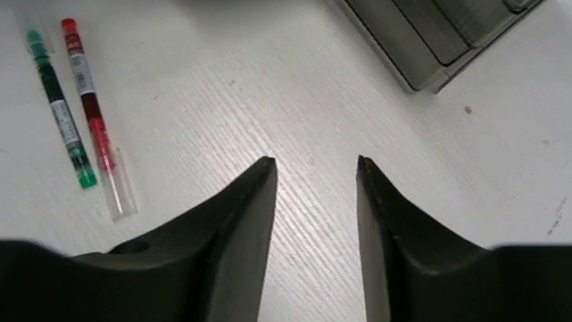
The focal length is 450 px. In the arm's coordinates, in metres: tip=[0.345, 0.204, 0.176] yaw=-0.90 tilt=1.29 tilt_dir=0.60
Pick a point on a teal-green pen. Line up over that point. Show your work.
Teal-green pen: pixel (61, 107)
Where the gripper would land: (267, 233)
Offset right in the image: about -0.137 m
Offset up in the image: about 0.072 m
Image right, in the arm's axes = (cos(yaw), sin(yaw)) = (cos(-0.90), sin(-0.90)) = (0.622, -0.783)
Image up, in the arm's axes = (-sin(yaw), cos(yaw)) = (0.783, 0.622)
Move = offset right * image right + offset up * image up = -0.137 * (0.622, -0.783) + 0.072 * (0.783, 0.622) = (-0.029, 0.152) m
New position = tip + move = (0.345, 0.204) + (-0.029, 0.152) = (0.316, 0.356) m
Distance to move = sqrt((-0.029)^2 + 0.152^2) = 0.155 m
Lined up already (within 0.02 m)? 0.155 >= 0.02, so no
